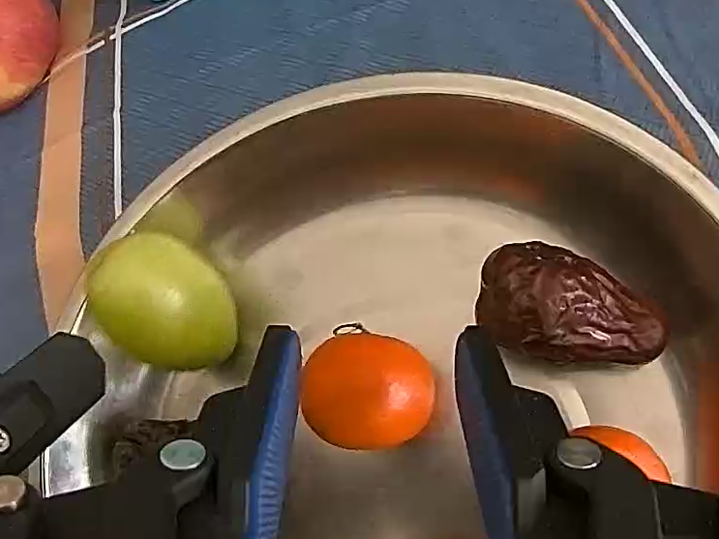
The estimated width of the large date is 2.8 centimeters.
The Euclidean distance from the small orange at x=370, y=390 to the steel bowl at x=471, y=88 measures 8.9 centimeters.
The actual distance between the green fruit at x=162, y=301 and the large date at x=573, y=306 is close to 10.4 centimeters.
